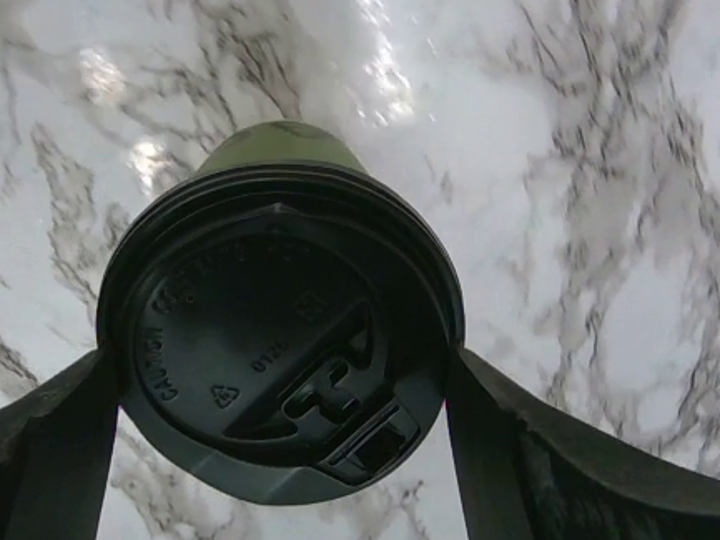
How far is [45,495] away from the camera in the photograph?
0.098m

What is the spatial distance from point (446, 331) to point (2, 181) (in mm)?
197

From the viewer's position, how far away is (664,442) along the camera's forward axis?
365mm

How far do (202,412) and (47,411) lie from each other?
0.181 feet

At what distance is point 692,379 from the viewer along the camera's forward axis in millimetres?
346

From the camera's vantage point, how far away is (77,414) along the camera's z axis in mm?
112

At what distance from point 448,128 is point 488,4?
4.8 centimetres

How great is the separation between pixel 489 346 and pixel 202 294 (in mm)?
204

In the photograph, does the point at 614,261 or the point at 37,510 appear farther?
the point at 614,261

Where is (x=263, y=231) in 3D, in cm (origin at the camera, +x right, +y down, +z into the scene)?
(-2.1, -0.8, 13.8)

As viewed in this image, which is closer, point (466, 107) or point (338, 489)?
point (338, 489)

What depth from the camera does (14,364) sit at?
29.0 centimetres

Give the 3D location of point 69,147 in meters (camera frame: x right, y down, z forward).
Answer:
(-0.114, -0.048, 0.248)

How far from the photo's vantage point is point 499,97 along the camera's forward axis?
0.859ft

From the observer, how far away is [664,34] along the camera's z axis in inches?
10.19

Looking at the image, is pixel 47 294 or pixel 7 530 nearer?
pixel 7 530

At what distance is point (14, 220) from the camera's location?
10.17 inches

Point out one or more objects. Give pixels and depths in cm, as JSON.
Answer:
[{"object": "round black plastic lid", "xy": [273, 349], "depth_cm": 14.9}]
